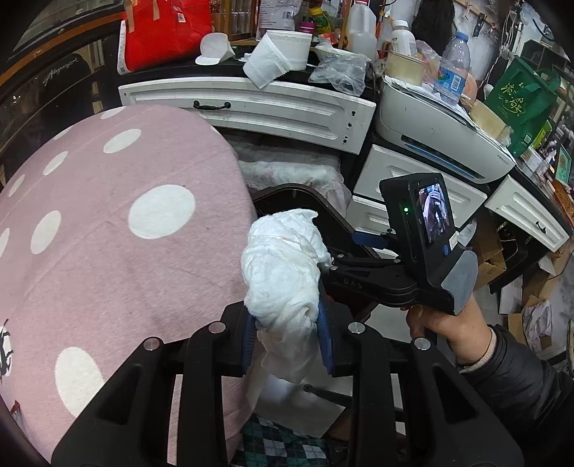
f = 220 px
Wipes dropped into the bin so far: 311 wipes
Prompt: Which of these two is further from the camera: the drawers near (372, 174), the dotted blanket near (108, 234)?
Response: drawers

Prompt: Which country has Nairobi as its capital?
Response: Nairobi is the capital of Kenya.

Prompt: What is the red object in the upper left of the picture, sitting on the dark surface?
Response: It is a red bag.

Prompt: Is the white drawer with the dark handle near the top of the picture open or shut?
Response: It is shut.

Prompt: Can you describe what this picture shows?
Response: A gripper holds a crumpled white tissue or cloth above a black bin, next to a pink surface with white dots, while a person's hand grips a black device with a small screen in a cluttered room with white drawers.

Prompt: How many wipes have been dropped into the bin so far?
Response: So far, 311 wipes have been dropped into the bin.

